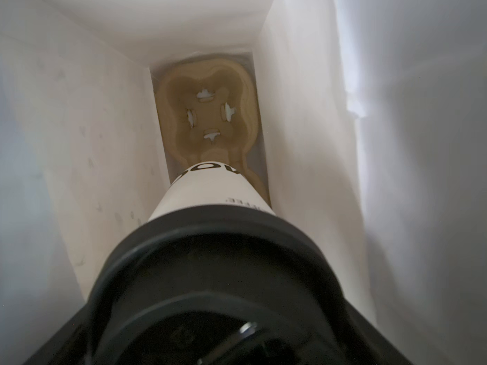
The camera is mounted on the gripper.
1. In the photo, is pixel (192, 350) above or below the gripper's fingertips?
below
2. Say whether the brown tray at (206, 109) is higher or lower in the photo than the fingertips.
higher
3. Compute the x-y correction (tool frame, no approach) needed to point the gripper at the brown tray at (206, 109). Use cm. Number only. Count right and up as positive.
[-1.5, 3.1]
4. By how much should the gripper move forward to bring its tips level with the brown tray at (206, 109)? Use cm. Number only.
17.6
